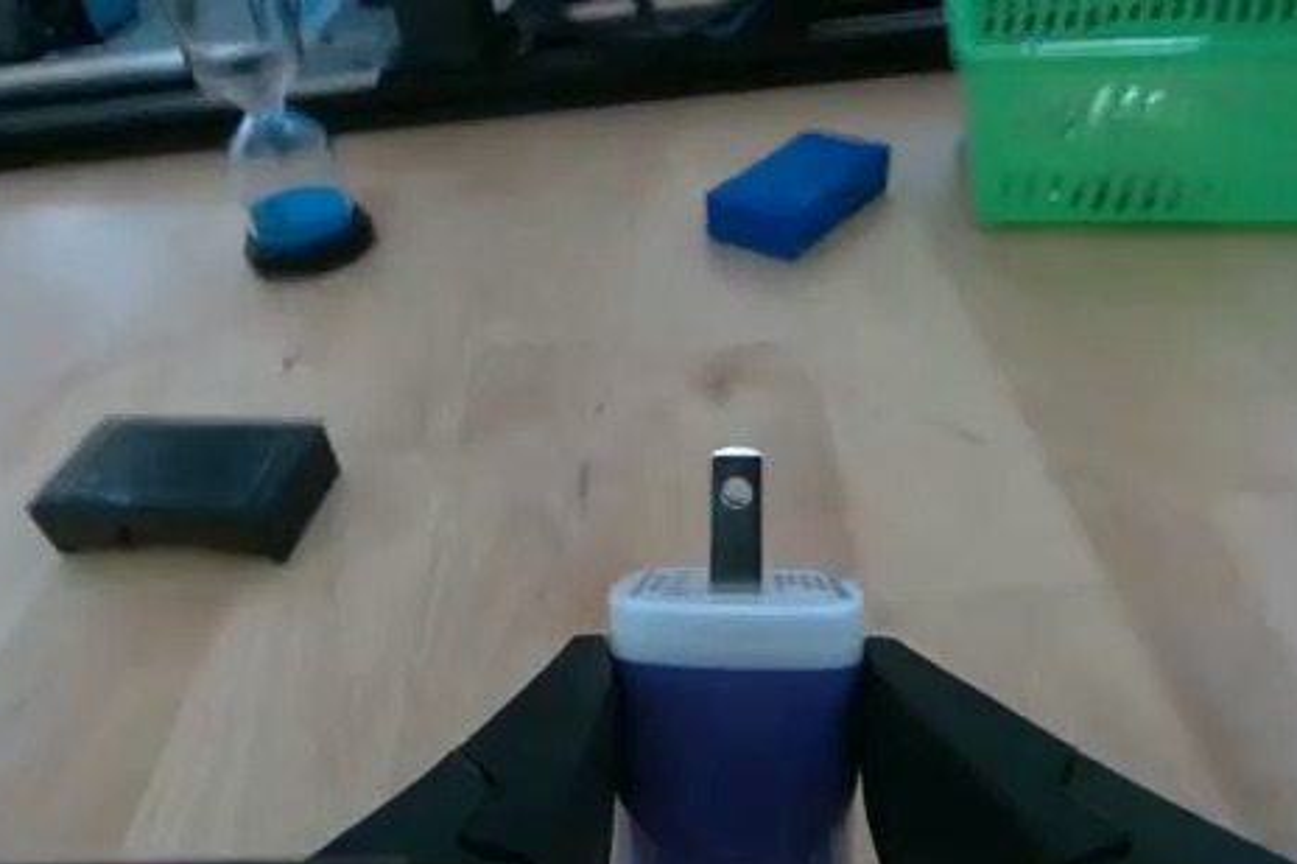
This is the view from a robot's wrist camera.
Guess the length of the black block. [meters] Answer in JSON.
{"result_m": 0.07}
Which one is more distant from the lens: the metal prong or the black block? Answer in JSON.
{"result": "black block"}
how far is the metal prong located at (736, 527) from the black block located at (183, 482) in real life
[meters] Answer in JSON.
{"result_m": 0.16}
